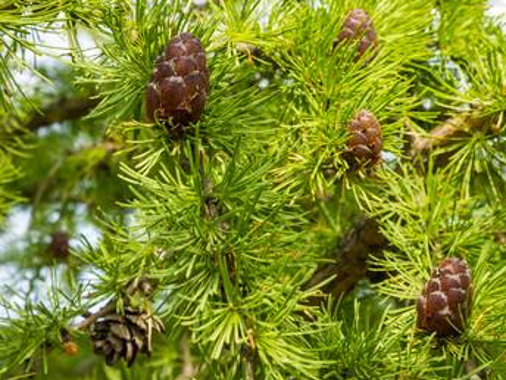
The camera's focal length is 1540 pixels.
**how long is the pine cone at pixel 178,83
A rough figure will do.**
3 cm.

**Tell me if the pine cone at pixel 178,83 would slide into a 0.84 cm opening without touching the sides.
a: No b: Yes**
a: No

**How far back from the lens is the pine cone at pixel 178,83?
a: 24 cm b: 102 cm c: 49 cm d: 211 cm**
c: 49 cm

